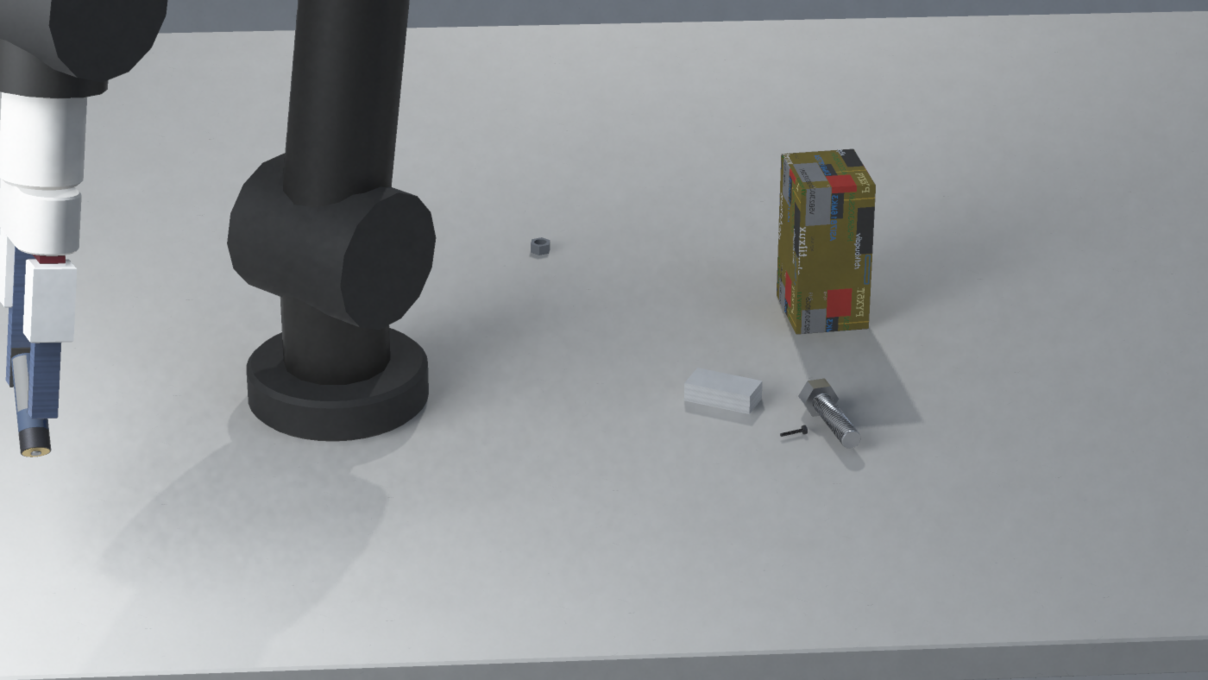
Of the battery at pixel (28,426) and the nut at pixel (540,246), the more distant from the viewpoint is the nut.
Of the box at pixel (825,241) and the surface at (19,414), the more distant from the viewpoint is the box at pixel (825,241).
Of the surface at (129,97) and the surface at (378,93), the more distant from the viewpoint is the surface at (129,97).
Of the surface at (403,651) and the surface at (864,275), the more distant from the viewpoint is the surface at (864,275).
